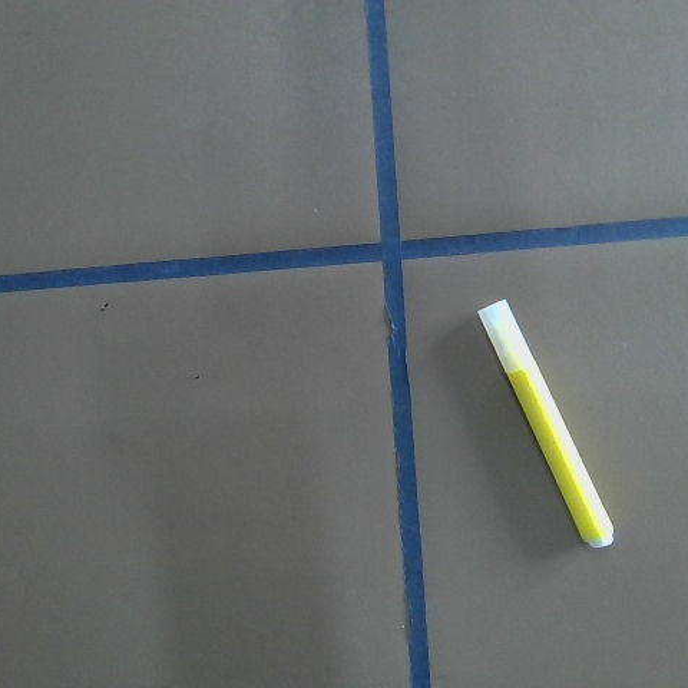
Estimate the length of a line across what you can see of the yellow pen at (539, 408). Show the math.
Physical size ≈ 13.1 cm
Opposite edges: (491, 306), (603, 544)
Size in the image = √((603 - 491)² + (544 - 306)²) = 263 px
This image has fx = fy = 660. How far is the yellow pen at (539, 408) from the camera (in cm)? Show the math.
Depth = focal length · physical size / size in the image = 660 · 13.1 / 263 = 32.9 cm
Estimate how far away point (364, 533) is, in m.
0.351
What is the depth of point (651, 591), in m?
0.337
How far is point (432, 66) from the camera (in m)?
0.351
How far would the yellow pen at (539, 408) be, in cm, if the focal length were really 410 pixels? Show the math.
Depth = focal length · physical size / size in the image = 410 · 13.1 / 263 = 20.4 cm
